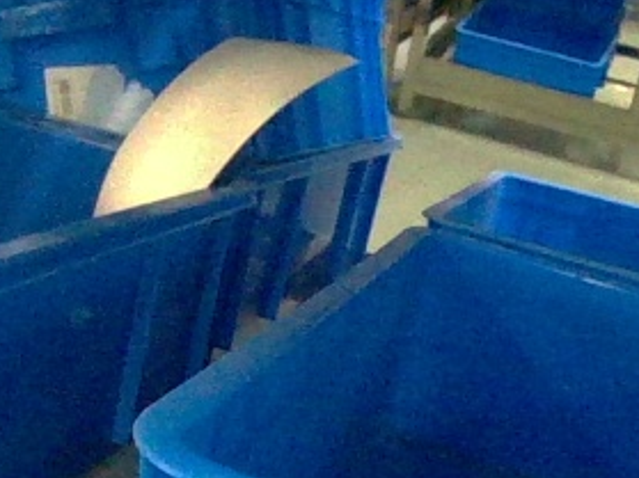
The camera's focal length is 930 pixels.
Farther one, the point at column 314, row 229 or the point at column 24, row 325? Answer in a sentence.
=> Checking the point at column 314, row 229 against the point at column 24, row 325, the farther from the camera turns out to be the point at column 314, row 229.
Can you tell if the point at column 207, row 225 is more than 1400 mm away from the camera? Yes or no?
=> no
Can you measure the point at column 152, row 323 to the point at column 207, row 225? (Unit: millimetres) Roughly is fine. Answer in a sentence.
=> distance from the point at column 152, row 323 to the point at column 207, row 225 is roughly 82 mm
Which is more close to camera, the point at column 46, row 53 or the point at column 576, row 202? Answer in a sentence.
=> Out of the point at column 46, row 53 and the point at column 576, row 202, closest to the camera is the point at column 46, row 53.
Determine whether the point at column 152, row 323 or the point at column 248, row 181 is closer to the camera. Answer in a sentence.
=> The nearer to the camera, of the point at column 152, row 323 and the point at column 248, row 181, is the point at column 152, row 323.
